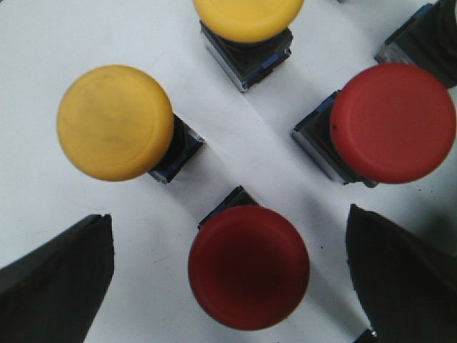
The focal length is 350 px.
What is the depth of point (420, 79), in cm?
11.0
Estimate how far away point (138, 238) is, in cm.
18.5
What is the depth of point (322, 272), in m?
0.182
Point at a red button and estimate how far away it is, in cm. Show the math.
Location: (250, 261)
Edge pixels: (188, 267), (308, 267)
Size in the image = 308 − 188 = 120 px
Real size ≈ 3.8 cm
Distance = focal length × real size / size in the image = 350 × 3.8 / 120 = 11.1 cm
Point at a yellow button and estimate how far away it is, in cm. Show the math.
Location: (116, 118)
Edge pixels: (74, 82), (156, 164)
Size in the image = √((156 − 74)² + (164 − 82)²) = 116 px
Real size ≈ 3.7 cm
Distance = focal length × real size / size in the image = 350 × 3.7 / 116 = 11.2 cm
